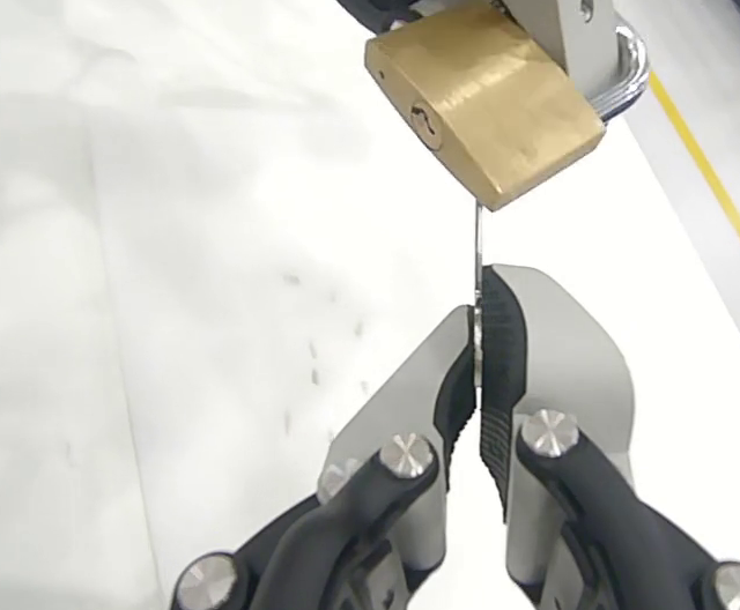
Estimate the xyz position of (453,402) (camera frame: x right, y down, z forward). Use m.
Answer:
(0.017, 0.019, 0.109)

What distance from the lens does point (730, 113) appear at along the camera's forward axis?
6.702 feet

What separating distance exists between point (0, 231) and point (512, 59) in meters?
0.228

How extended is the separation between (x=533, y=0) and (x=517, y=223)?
24.9 centimetres

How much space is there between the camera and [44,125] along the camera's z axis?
26.8cm

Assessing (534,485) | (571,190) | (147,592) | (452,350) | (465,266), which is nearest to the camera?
(534,485)

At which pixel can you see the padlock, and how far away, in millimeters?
(503, 114), 111 millimeters

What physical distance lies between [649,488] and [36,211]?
0.354 m

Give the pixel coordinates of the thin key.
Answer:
[476,245]

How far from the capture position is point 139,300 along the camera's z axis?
0.254m

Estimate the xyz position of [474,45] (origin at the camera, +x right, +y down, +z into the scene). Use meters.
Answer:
(0.023, -0.057, 0.117)

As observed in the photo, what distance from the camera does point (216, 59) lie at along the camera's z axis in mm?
313

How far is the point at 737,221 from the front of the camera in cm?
177.5

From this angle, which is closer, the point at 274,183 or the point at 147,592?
the point at 147,592

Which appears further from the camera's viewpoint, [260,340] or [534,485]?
[260,340]

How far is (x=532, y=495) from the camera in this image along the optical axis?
3.31 inches

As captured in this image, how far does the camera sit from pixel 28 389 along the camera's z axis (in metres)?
0.229

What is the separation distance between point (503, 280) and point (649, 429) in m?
0.279

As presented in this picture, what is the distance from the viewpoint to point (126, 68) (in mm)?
292
